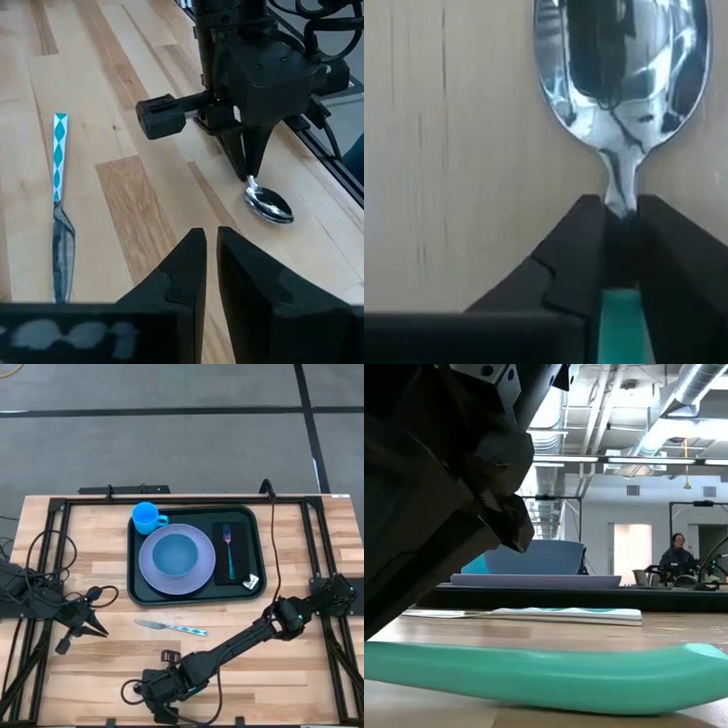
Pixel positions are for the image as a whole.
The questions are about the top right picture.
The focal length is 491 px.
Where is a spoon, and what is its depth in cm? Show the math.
Location: (619, 14)
Endpoints: (534, 50), (709, 34)
Size in the image = sqrt((709 - 534)**2 + (50 - 34)**2) = 176 px
Actual size ~ 3.3 cm
Distance from the camera = focal length * actual size / size in the image = 491 * 3.3 / 176 = 9.2 cm
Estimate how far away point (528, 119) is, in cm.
10.2
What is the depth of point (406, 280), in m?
0.107
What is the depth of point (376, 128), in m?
0.110
